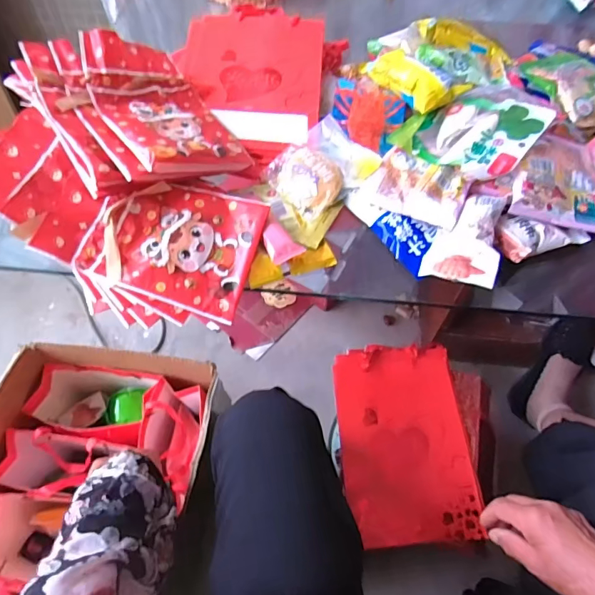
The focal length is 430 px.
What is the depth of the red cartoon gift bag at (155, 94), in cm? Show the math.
Endpoints: (89, 30), (210, 173)
Physical span: about 22.7 cm
Span in the image = sqrt((210 - 89)^2 + (173 - 30)^2) = 187 px
Distance = focal length * physical span / span in the image = 430 * 22.7 / 187 = 52.2 cm
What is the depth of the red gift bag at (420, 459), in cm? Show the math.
Endpoints: (411, 345), (411, 545)
Physical span: about 30.3 cm
Span in the image = 545 - 345 = 200 px
Distance = focal length * physical span / span in the image = 430 * 30.3 / 200 = 65.1 cm
